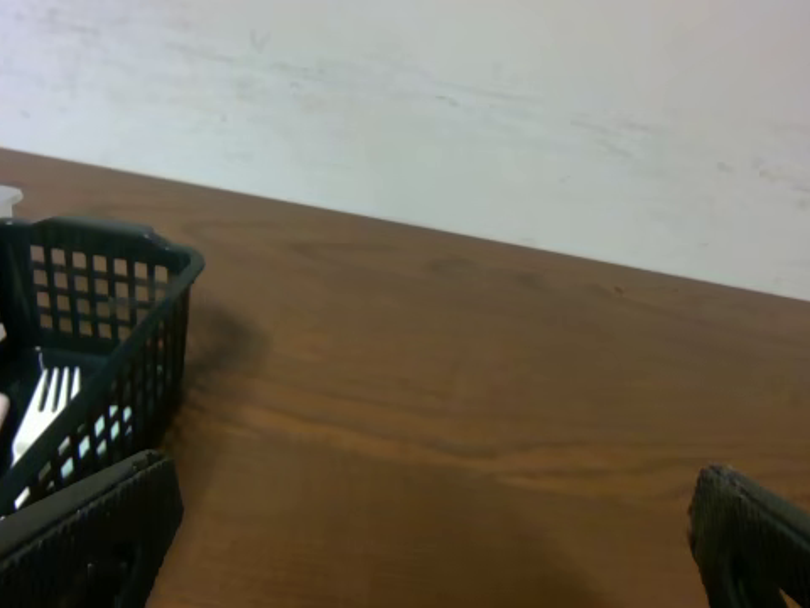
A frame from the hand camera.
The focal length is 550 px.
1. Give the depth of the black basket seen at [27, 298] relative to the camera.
326 millimeters
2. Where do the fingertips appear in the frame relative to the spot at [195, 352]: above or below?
below
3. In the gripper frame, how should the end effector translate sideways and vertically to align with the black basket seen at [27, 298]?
244 millimeters left / 62 millimeters down
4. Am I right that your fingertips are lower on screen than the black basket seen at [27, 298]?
yes
